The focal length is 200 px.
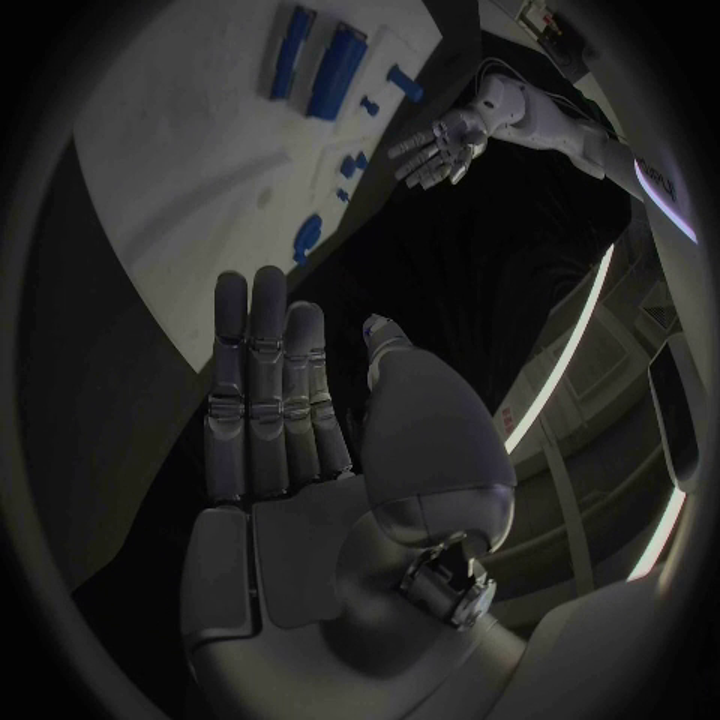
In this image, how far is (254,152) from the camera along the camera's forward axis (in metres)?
0.120

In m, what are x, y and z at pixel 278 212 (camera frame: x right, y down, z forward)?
(-0.098, -0.152, 0.222)

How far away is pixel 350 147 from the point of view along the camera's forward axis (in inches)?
9.32

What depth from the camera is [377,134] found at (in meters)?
0.266

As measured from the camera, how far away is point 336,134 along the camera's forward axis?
18.8 cm

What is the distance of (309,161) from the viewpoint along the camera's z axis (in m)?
0.196

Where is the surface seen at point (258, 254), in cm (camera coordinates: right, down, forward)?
(-13.2, -11.7, 24.7)

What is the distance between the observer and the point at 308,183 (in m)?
0.232

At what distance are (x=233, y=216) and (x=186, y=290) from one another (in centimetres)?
7.4

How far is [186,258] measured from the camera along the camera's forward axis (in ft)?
0.428

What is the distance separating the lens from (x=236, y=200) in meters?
0.143

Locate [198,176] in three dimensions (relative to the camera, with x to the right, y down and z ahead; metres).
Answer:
(-0.110, -0.104, 0.094)

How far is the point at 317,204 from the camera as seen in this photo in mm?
298
